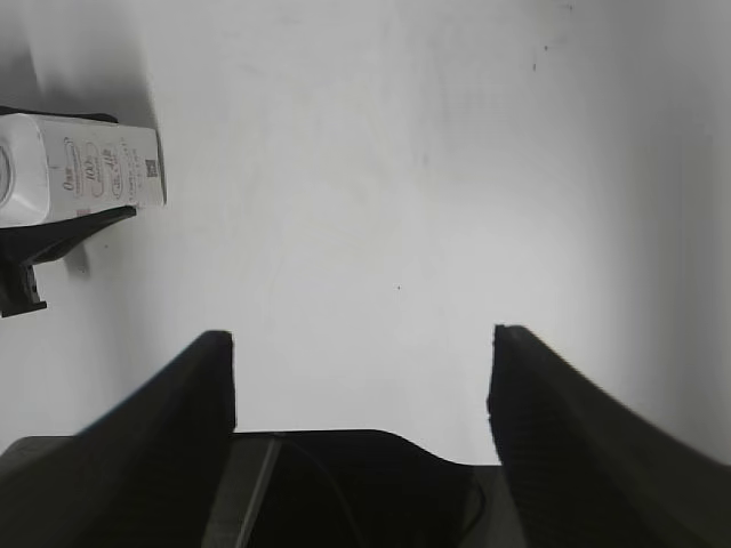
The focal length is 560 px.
Operator: Say whether the bottle is less than 10 centimeters from the pincer tips. Answer yes or no.
Robot: no
